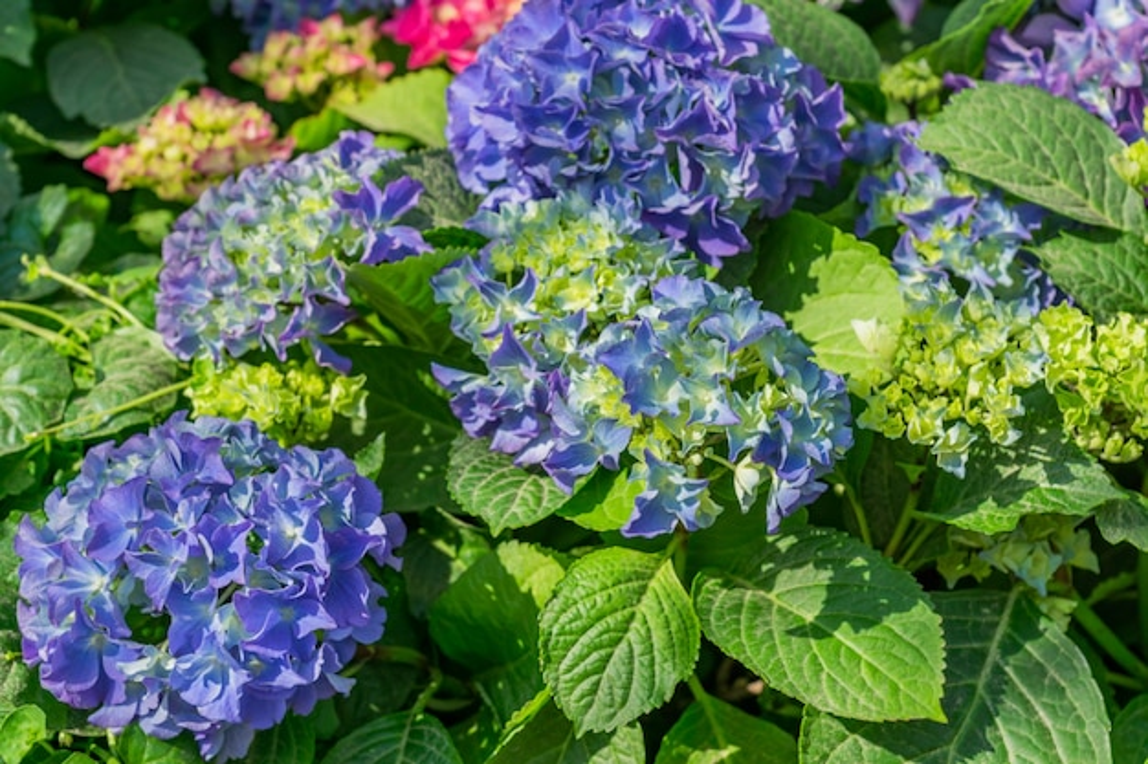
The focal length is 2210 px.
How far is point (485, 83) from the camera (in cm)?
101.8
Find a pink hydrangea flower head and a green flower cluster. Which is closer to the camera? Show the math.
Pink hydrangea flower head: at (191, 147), depth ≈ 117.1 cm
Green flower cluster: at (954, 374), depth ≈ 90.0 cm
Comparison: 90.0 < 117.1
Closer: green flower cluster
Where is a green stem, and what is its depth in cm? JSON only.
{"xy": [114, 409], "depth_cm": 100.0}
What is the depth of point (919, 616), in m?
0.888
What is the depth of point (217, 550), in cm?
87.8
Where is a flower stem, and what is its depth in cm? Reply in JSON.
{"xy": [79, 288], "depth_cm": 106.8}
